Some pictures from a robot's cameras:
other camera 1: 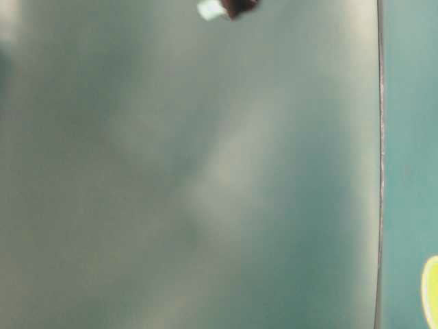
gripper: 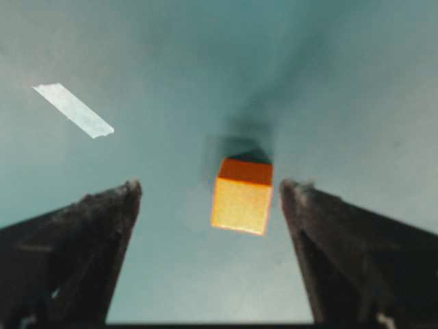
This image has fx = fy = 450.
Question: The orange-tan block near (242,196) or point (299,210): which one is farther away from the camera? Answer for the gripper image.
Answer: orange-tan block near (242,196)

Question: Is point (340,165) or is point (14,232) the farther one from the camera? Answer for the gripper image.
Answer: point (340,165)

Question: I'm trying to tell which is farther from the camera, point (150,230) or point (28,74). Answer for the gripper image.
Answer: point (150,230)

